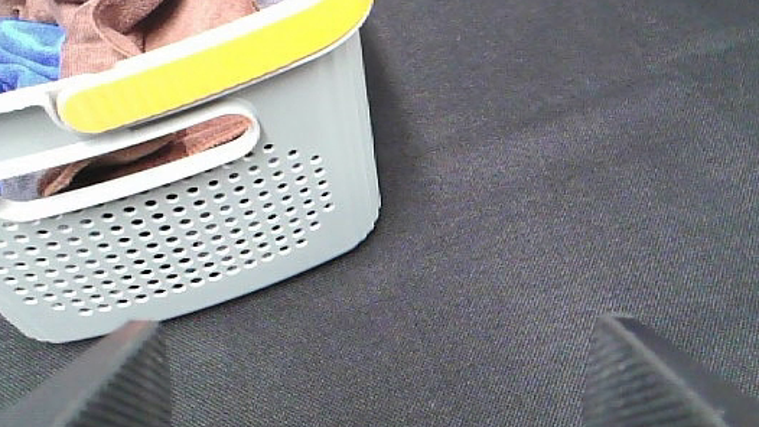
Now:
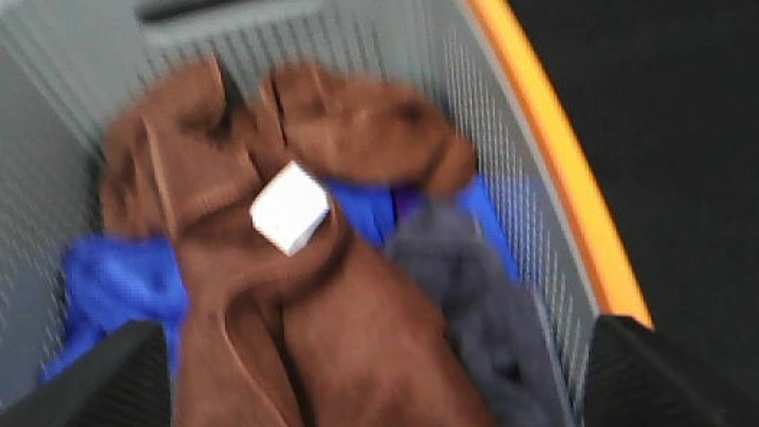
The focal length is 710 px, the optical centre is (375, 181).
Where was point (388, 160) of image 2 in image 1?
out of view
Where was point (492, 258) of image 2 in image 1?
hidden
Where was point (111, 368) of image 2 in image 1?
on the gripper
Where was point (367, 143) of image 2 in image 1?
out of view
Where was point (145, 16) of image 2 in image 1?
out of view
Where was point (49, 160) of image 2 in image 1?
out of view
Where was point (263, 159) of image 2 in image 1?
out of view
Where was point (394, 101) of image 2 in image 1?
out of view
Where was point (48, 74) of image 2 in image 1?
out of view
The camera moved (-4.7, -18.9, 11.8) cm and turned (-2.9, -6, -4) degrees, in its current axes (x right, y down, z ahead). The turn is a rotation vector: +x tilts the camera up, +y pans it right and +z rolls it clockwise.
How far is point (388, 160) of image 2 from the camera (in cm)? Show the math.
Match in image 1: out of view, so can't triangulate
Depth by eye ≈ 42.1 cm
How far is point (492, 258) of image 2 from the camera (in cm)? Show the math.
Match in image 1: hidden, so can't triangulate
Depth by eye ≈ 38.6 cm
